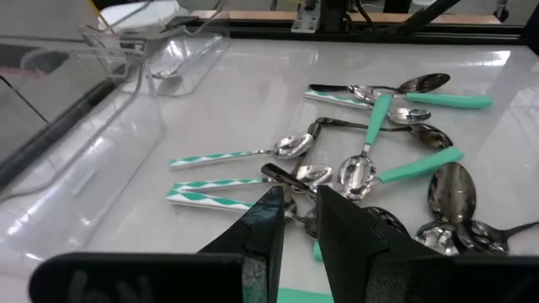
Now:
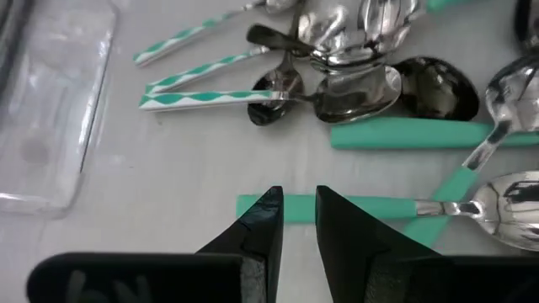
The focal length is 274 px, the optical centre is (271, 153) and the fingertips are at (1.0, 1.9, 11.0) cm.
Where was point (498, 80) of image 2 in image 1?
[422, 232]
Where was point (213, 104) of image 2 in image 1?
[229, 208]
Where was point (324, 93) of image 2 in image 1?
[313, 217]
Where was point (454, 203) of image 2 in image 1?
out of view
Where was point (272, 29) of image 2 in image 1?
[280, 168]
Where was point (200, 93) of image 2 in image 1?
[221, 198]
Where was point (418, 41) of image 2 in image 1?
[374, 200]
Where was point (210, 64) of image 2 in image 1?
[231, 180]
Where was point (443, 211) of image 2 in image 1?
out of view
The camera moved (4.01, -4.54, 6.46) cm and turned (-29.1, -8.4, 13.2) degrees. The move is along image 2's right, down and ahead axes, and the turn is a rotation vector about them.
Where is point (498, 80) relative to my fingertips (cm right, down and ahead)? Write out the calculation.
Same point in image 1: (422, 232)
Lens distortion: small, but there's too little parallax to triangulate reliably
Depth by eye ≈ 15.8 cm
Right of the camera ≈ 13.3 cm
Down from the camera ≈ -4.3 cm
From the fingertips = (right, down, depth) − fingertips = (13.3, -4.3, 15.8) − (1.0, 1.9, 11.0) = (12.3, -6.2, 4.8) cm
Would closing now pinch that exact spot? no
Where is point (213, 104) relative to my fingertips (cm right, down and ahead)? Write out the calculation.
Same point in image 1: (229, 208)
Lens distortion: small
Corrected for the turn = (229, 208) rotated by (29.1, 8.4, -13.2) degrees = (267, 70)
Shift in x = 267 − 213 = 54 px
Pixels from centre = 267 − 271 = -4 px
Depth = (focal length × move right − pixels from centre × move ahead) ÷ shift = (274 × 4.01 − (-4) × 6.46) ÷ 54 = (1098.74 − (-25.84)) ÷ 54 = 1124.58 ÷ 54 = 20.8 cm
Right of the camera = (x − centre x) × depth ÷ focal length = (213 − 271) × 20.8 ÷ 274 = -4.4 cm
Down from the camera = (y − centre y) × depth ÷ focal length = (104 − 153) × 20.8 ÷ 274 = -3.7 cm
From the fingertips = (right, down, depth) − fingertips = (-4.4, -3.7, 20.8) − (1.0, 1.9, 11.0) = (-5.4, -5.6, 9.8) cm
Would closing now pinch that exact spot? no
